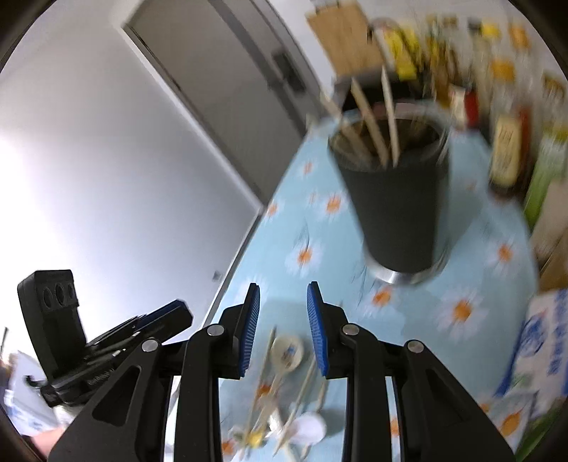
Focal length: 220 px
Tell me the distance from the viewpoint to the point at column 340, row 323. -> 87 mm.
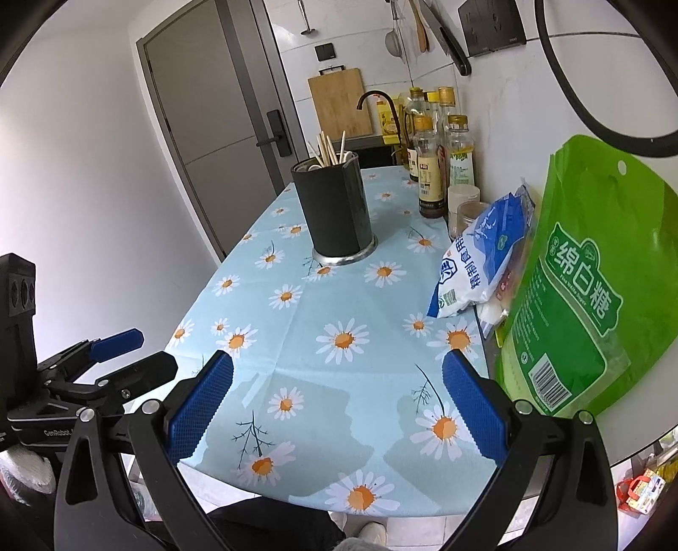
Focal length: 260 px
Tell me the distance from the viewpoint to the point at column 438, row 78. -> 469 mm.
